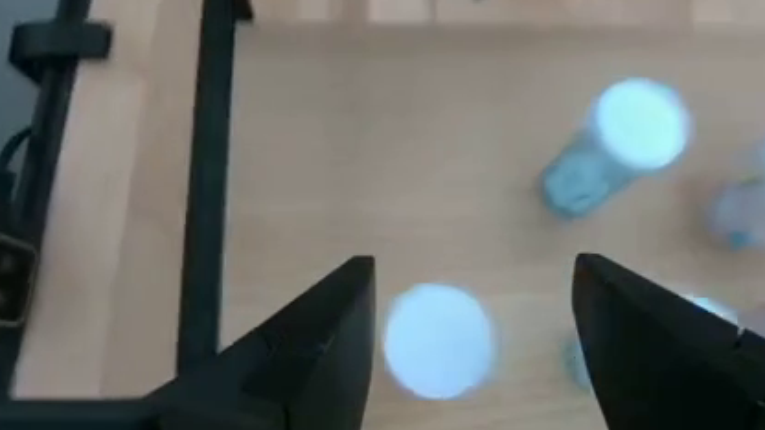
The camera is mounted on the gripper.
Treating the picture as a map oriented with south at the top, which is further south: the white round cap located at column 440, row 331 or the small white-capped bottle located at column 631, row 138? The small white-capped bottle.
If a person described the white round cap located at column 440, row 331 as being to the left of the small white-capped bottle located at column 631, row 138 here, did they get it right? Yes.
Should a gripper that must stay clear of the small white-capped bottle located at column 631, row 138 avoid moving right from the white round cap located at column 440, row 331, as seen by the camera? Yes.
